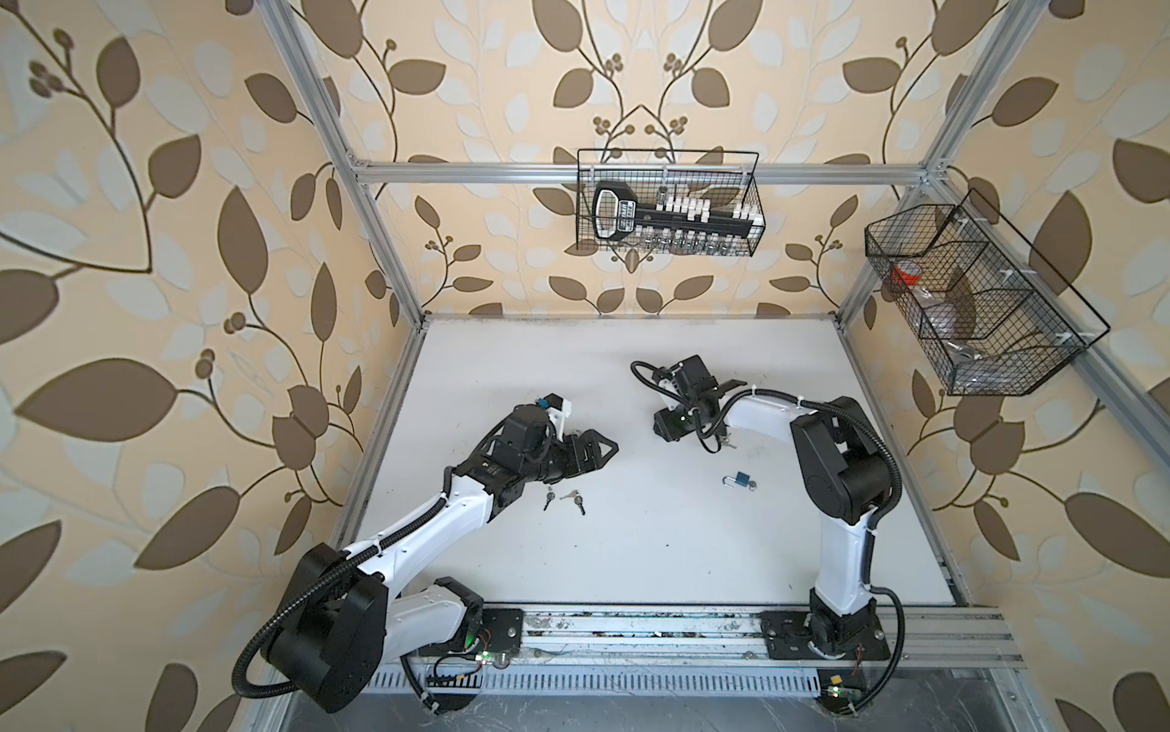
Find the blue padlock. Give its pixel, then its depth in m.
(739, 480), 0.927 m
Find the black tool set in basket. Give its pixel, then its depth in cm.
(617, 213), 86.0 cm
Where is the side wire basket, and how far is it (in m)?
(992, 319), 0.743 m
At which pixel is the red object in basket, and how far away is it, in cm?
(907, 272), 90.0 cm
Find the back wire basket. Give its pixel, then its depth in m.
(663, 202), 0.834 m
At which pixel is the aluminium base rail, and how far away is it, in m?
(569, 649), 0.743 m
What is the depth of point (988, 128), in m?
0.81
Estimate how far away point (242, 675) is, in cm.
37.5
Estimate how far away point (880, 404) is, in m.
1.11
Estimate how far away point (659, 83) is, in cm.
82.4
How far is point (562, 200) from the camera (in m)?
0.99
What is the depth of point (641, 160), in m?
0.93
